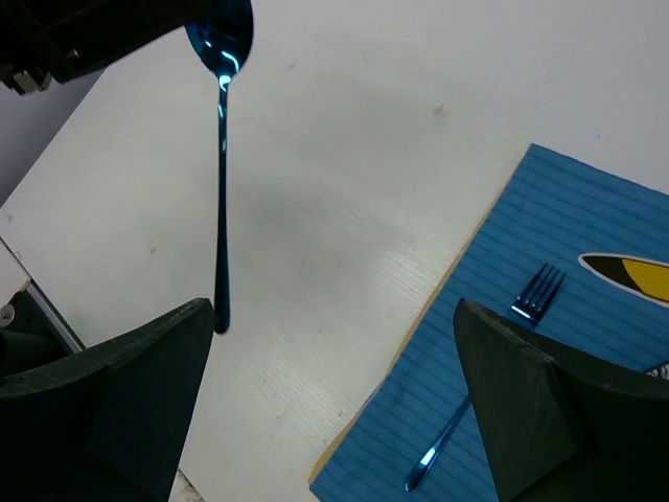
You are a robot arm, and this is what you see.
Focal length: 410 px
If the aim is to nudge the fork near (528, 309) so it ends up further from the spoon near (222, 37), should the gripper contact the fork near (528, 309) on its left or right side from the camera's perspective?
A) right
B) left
B)
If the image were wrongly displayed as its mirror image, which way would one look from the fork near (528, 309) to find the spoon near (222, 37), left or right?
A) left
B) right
B)
